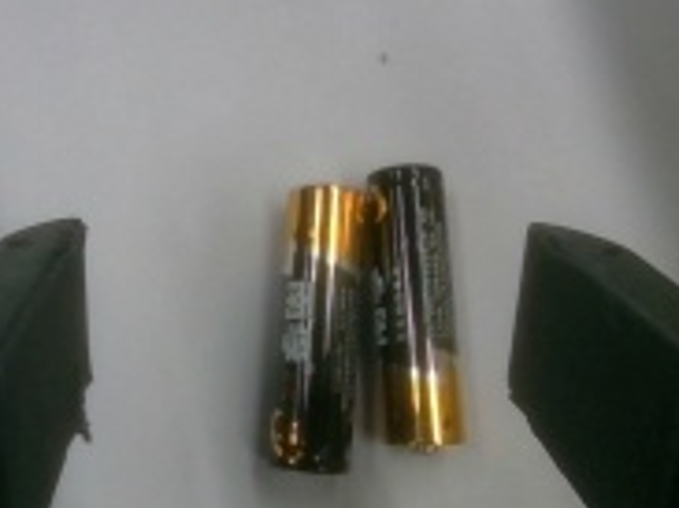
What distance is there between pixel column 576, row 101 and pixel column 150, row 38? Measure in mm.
86 mm or so.
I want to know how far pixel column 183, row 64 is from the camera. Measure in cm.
Pixel column 183, row 64 sits about 15.3 cm away.
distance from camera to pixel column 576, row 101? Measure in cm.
Estimated at 16.7 cm.
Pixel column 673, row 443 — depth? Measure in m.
It's 0.076 m away.
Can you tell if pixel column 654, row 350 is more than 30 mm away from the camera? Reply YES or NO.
YES
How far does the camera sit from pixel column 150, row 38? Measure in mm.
152 mm from the camera.
